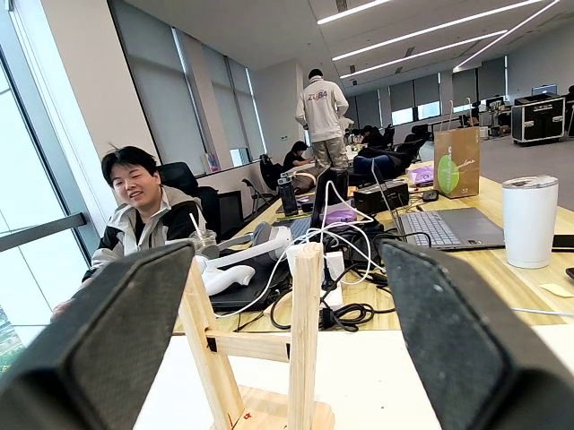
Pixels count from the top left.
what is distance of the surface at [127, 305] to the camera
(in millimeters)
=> 66 millimeters
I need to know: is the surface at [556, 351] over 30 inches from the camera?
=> no
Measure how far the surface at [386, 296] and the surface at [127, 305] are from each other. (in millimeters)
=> 571 millimeters
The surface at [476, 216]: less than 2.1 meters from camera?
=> yes
